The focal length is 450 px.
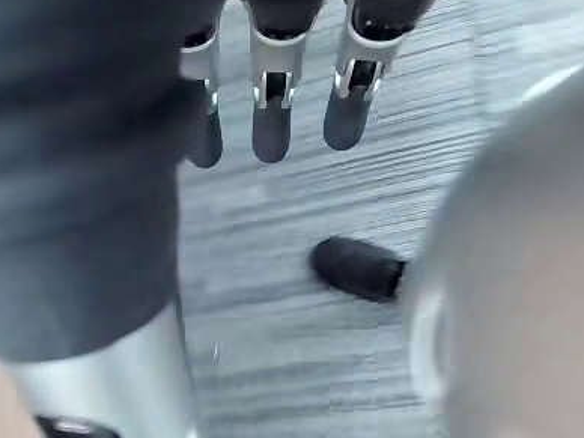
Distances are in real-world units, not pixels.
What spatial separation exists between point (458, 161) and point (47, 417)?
0.60 m

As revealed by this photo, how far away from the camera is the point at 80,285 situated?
5.6 cm

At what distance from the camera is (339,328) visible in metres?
0.59

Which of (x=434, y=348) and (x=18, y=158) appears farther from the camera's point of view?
(x=434, y=348)

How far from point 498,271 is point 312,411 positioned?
0.52m

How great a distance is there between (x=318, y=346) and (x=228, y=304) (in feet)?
0.44

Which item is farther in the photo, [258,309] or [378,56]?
[258,309]

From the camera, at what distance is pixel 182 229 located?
644 millimetres

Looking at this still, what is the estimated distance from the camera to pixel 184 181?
0.66 meters

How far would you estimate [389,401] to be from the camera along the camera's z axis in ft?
1.89

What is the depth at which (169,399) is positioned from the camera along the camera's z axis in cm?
7.4

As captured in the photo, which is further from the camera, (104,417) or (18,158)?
(104,417)

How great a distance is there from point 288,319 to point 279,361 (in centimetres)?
5.8

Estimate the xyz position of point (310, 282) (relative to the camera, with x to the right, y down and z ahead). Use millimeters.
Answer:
(23, 84, 609)

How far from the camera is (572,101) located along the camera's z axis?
124 millimetres

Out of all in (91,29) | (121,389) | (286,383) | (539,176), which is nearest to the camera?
(91,29)

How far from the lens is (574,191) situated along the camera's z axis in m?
0.11

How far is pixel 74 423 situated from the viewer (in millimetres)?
68

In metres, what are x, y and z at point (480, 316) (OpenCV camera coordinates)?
(0.050, 0.027, 0.130)

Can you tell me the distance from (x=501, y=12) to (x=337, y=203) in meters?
0.29

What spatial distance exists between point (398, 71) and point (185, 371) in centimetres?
60.9

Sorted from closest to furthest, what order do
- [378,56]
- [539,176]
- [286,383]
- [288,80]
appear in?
[539,176]
[378,56]
[288,80]
[286,383]

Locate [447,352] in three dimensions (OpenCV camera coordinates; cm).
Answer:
(4.6, 4.0, 14.3)
